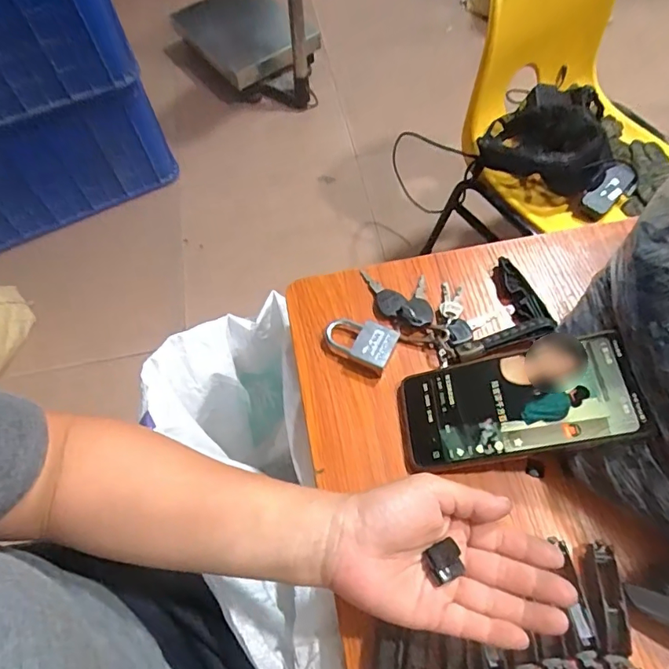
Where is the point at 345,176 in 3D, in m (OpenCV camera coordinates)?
(0.032, -0.445, 1.383)

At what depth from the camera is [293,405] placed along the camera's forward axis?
18.88 inches

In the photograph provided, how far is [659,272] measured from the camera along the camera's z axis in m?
0.34

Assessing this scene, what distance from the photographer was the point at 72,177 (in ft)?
4.15

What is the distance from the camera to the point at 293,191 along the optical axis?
1449 mm

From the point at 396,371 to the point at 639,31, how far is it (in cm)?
181.7

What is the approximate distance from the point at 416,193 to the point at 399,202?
7.3 centimetres

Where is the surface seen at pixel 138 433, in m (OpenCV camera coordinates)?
(-0.134, 0.067, 0.335)

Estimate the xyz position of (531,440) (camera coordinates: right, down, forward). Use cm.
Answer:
(14.0, 7.6, 34.9)

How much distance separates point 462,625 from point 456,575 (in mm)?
26

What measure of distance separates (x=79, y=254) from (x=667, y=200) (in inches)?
51.73

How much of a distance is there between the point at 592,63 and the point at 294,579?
114.6 centimetres

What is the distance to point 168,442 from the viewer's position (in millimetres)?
337

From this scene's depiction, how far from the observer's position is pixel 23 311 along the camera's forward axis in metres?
1.15

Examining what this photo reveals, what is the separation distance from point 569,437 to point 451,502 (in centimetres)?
10.8

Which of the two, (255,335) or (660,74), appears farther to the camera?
(660,74)

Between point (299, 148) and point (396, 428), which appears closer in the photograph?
point (396, 428)

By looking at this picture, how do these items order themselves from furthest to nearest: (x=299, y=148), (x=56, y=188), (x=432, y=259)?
(x=299, y=148)
(x=56, y=188)
(x=432, y=259)

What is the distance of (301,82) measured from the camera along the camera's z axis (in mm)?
1513

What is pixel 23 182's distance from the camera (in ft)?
3.93

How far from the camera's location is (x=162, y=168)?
137.2 centimetres

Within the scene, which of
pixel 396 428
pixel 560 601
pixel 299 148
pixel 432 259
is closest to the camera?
pixel 560 601
